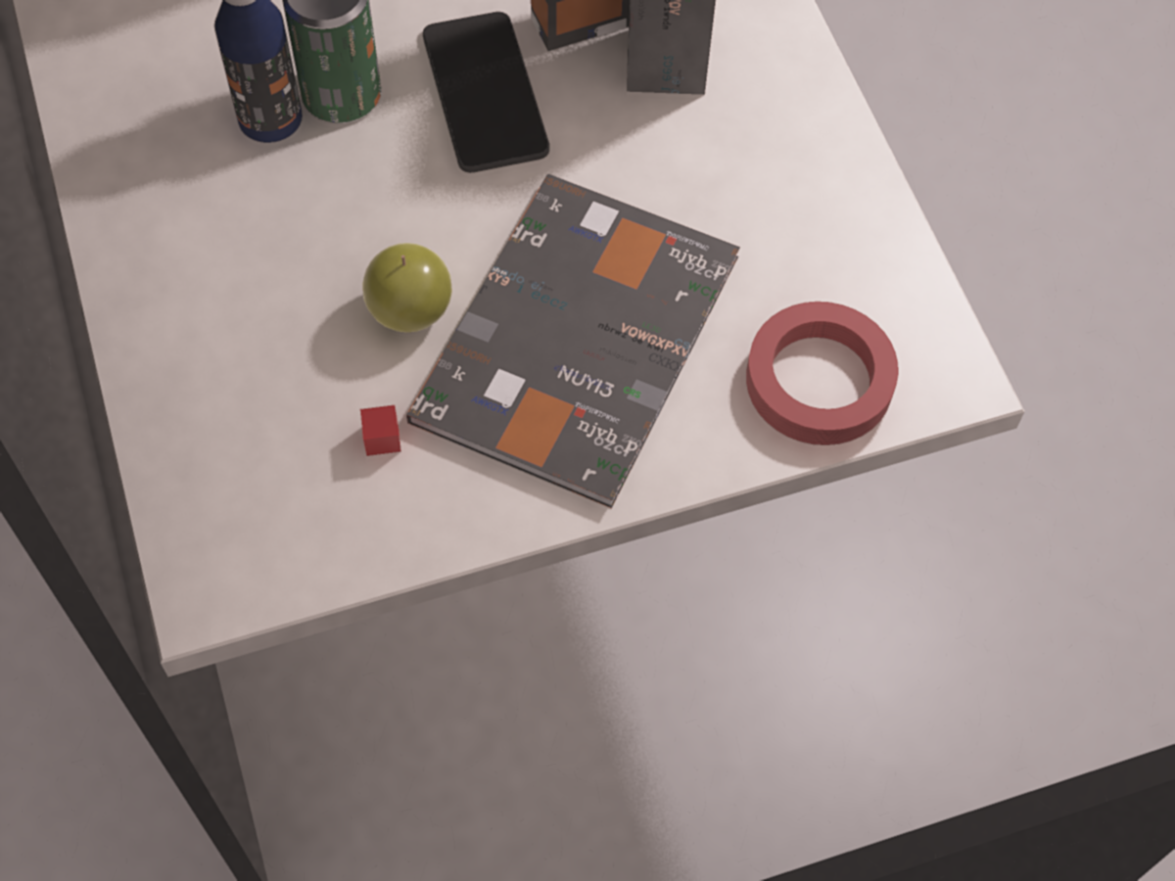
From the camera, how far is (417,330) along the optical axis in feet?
4.273

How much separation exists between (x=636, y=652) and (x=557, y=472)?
64.2cm

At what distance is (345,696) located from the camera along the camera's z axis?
1.829 m

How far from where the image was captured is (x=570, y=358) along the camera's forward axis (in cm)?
130.0

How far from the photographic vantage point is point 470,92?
4.679ft

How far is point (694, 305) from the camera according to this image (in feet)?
4.343

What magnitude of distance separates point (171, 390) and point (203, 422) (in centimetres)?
3.8

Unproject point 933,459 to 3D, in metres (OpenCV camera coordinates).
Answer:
(0.395, 0.022, 1.976)

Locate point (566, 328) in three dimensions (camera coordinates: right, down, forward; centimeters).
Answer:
(-1.6, -8.5, 131.2)

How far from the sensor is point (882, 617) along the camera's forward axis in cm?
188.2

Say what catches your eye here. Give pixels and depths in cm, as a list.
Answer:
- phone [485,92]: 142.7 cm

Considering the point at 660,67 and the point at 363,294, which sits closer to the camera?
the point at 363,294

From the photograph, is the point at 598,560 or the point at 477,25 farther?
the point at 598,560

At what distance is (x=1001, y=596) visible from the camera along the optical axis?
1.896m

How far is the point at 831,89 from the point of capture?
1.444m

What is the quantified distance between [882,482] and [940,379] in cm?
65.8

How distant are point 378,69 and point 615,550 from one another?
691mm

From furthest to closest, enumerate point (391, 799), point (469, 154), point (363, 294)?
1. point (391, 799)
2. point (469, 154)
3. point (363, 294)
